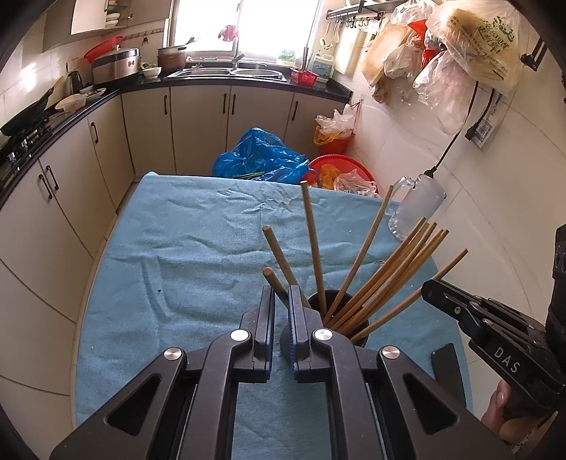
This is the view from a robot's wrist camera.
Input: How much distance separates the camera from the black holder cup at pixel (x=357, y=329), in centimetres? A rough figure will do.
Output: Depth: 22 centimetres.
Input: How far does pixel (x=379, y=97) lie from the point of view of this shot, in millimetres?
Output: It's roughly 748 millimetres from the lens.
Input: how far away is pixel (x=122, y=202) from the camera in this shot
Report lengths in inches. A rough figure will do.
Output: Around 48 inches.
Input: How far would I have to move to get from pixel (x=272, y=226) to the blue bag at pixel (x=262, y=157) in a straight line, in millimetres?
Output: That's roughly 448 millimetres.
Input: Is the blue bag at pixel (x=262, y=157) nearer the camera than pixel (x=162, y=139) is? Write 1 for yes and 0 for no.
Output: 1
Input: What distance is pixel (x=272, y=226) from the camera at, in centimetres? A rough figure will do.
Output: I'd say 41 centimetres.
